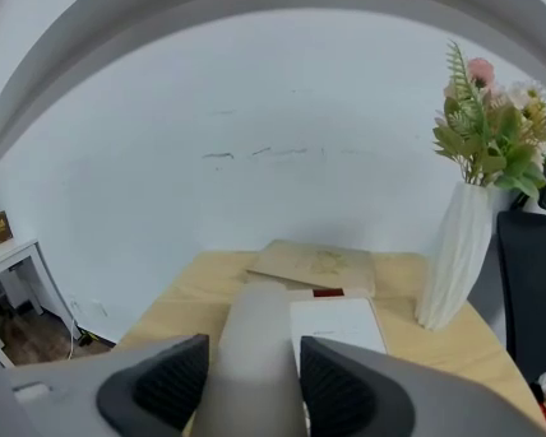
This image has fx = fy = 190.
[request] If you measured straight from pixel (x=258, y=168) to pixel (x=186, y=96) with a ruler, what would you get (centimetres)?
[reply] My estimate is 25.9 centimetres.
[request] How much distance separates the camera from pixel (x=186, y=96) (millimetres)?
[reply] Close to 416 millimetres.
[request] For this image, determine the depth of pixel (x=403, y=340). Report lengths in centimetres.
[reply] Estimated at 21.9 centimetres.
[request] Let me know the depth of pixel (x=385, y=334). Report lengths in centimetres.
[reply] Maybe 23.5 centimetres.
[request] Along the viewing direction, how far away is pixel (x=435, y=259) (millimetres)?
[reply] 226 millimetres from the camera.
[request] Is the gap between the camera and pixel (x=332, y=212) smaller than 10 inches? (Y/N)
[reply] N
